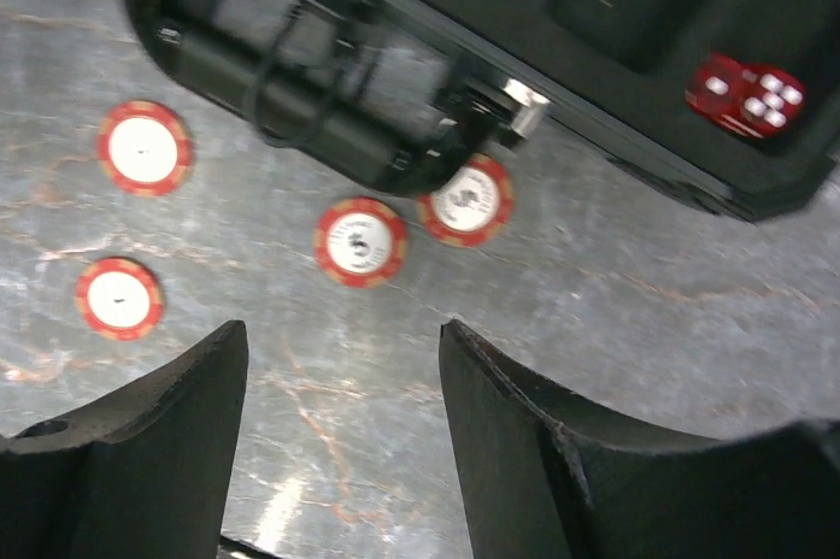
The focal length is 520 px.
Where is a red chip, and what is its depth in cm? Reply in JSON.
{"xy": [359, 233], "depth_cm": 22.4}
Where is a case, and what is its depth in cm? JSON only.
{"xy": [582, 52], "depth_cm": 15.5}
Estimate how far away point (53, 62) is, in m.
0.21
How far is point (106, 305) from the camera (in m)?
0.24
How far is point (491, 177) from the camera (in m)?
0.22
